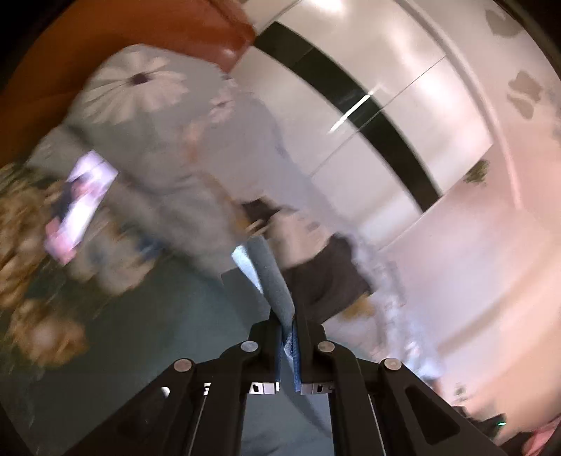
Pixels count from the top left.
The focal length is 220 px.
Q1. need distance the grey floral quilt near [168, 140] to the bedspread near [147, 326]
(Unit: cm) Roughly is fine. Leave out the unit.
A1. 33

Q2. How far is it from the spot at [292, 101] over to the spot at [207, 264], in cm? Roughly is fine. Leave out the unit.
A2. 140

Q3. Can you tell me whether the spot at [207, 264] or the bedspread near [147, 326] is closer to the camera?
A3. bedspread near [147, 326]

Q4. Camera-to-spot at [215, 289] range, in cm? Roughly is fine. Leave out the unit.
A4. 42

